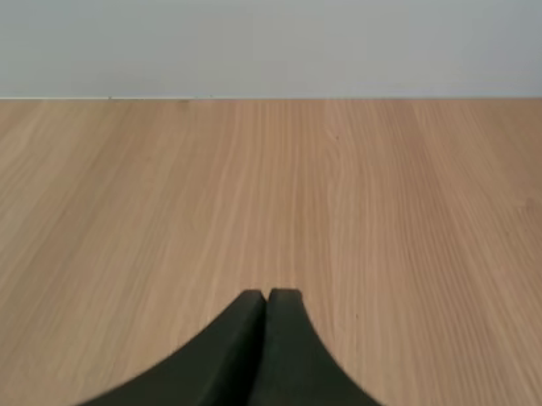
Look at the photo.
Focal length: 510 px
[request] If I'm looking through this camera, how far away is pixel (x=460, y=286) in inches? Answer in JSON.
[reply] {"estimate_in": 11.2}
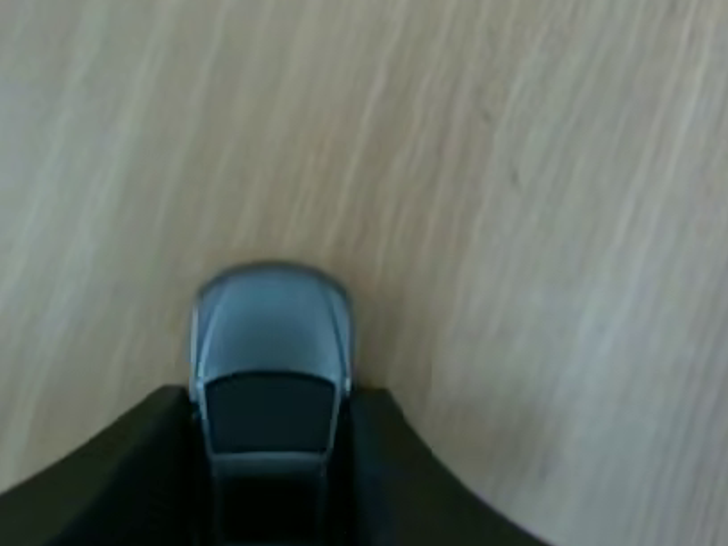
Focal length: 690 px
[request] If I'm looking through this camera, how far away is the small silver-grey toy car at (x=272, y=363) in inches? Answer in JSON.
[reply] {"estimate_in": 4.0}
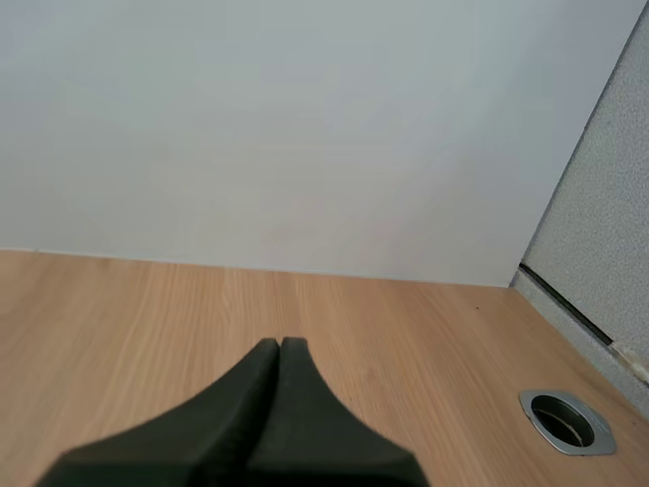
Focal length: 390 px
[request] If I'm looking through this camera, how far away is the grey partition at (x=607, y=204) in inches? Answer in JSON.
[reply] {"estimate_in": 17.4}
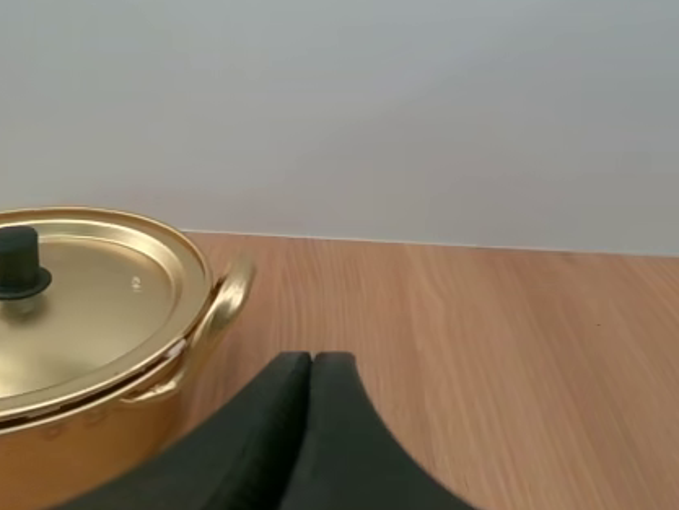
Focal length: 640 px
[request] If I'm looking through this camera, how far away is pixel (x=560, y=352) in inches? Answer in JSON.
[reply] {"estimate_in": 15.4}
